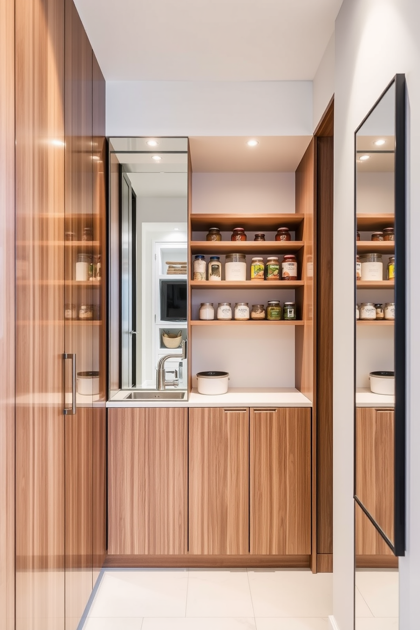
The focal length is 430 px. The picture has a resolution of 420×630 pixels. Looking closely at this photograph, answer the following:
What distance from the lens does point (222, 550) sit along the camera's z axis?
2.40 m

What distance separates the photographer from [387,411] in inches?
47.9

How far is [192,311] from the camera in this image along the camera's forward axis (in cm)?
295

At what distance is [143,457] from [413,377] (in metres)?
1.69

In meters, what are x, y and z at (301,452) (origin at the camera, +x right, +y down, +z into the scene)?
(0.51, 0.77, 2.43)

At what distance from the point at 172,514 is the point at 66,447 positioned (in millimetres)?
978

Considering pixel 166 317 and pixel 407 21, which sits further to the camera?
pixel 166 317

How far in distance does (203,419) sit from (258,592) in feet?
2.98

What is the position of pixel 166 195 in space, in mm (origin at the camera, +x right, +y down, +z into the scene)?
(-255, -695, 2525)

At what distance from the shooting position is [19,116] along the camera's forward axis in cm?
124

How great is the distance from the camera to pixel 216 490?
241cm

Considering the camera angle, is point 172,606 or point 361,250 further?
point 172,606

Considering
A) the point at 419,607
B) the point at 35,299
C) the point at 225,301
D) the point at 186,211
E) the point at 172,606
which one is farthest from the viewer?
the point at 225,301

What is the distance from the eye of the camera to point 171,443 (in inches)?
94.4

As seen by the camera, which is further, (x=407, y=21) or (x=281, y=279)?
(x=281, y=279)

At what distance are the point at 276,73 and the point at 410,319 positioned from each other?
1.78m

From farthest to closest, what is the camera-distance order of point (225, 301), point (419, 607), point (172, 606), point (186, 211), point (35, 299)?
point (225, 301), point (186, 211), point (172, 606), point (35, 299), point (419, 607)

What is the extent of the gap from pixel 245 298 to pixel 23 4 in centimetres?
203

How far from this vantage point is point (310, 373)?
2428mm

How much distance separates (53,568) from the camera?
1.54m

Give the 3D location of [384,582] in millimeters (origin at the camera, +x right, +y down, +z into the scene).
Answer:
(508, 778, 1262)

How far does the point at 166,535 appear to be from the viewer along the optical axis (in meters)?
2.39

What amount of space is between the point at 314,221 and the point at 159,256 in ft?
2.96
